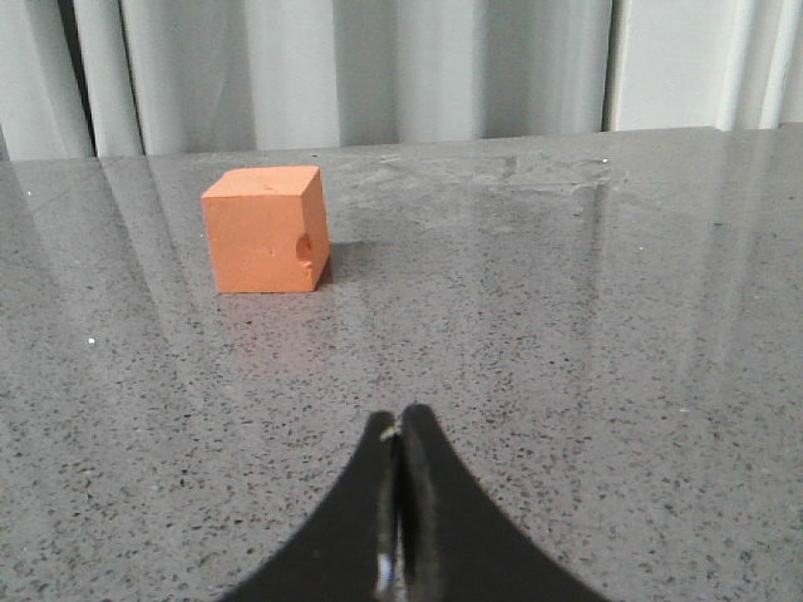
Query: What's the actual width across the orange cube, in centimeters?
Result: Approximately 7.7 cm
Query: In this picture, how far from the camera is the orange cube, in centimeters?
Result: Approximately 36.0 cm
